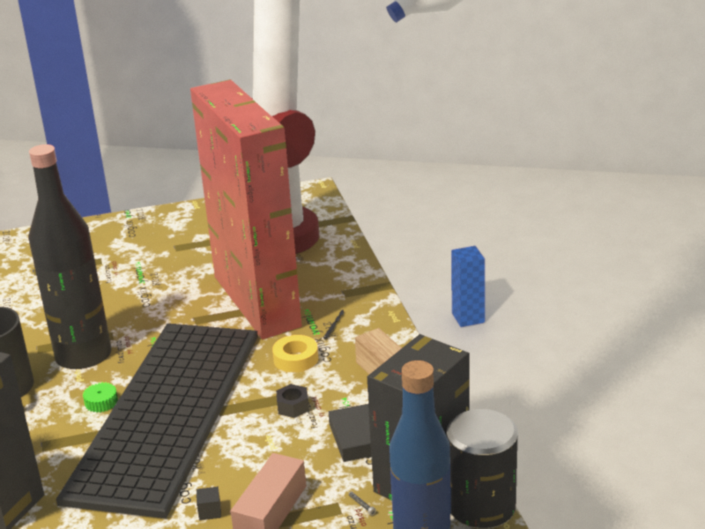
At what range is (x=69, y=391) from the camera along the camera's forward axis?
151.3 centimetres

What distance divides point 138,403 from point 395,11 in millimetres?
758

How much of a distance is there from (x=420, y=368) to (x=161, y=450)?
400 millimetres

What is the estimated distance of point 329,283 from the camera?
170.9cm

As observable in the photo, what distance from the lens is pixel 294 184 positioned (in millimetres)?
1756

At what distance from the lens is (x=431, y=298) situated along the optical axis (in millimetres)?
3257

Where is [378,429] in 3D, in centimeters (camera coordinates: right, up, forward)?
(2.8, -17.7, 126.4)

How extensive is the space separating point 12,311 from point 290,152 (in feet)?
1.502

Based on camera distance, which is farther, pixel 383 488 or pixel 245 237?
pixel 245 237

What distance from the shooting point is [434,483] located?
115.9 centimetres

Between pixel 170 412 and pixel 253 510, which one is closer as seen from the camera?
pixel 253 510

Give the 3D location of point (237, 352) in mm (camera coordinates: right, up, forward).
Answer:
(-150, -115, 1541)

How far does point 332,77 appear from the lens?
391.5 cm

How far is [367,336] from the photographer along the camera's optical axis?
151.5cm

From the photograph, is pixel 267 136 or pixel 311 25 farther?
pixel 311 25

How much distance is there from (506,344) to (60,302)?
1.736 meters

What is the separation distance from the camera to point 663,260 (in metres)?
3.367

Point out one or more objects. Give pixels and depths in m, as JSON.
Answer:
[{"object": "bottle", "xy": [66, 271], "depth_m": 1.479}, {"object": "bolt", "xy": [361, 502], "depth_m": 1.295}]
